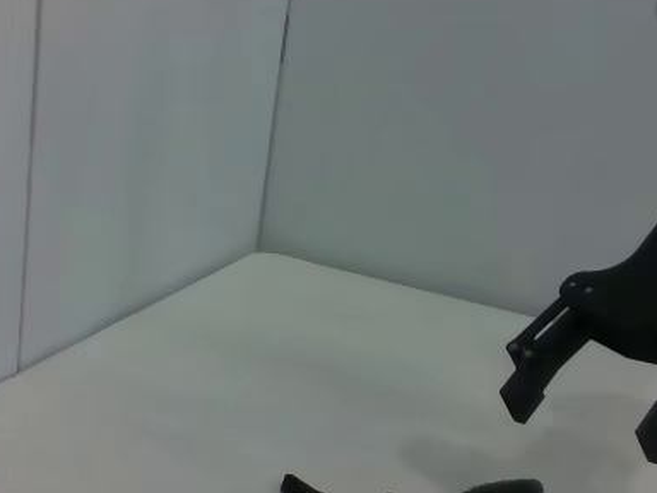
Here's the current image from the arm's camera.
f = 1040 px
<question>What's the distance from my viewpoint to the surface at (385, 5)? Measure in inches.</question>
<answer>37.0 inches</answer>
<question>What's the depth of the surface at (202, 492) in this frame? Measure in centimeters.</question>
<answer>57.2 centimeters</answer>
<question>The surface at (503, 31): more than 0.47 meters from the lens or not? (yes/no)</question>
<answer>Yes</answer>
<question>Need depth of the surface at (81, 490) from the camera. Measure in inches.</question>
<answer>21.8 inches</answer>
